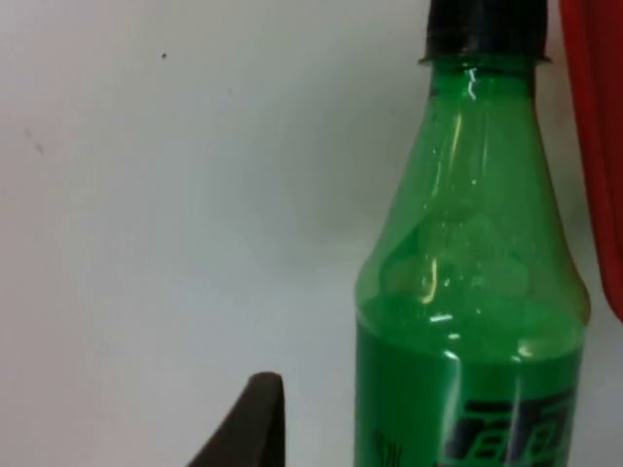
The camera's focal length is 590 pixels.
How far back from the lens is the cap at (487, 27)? 5 inches
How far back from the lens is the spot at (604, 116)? 7 inches
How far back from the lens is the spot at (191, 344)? 8 inches
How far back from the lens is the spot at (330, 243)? 7 inches
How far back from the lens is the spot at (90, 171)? 7 inches
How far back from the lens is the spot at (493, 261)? 6 inches
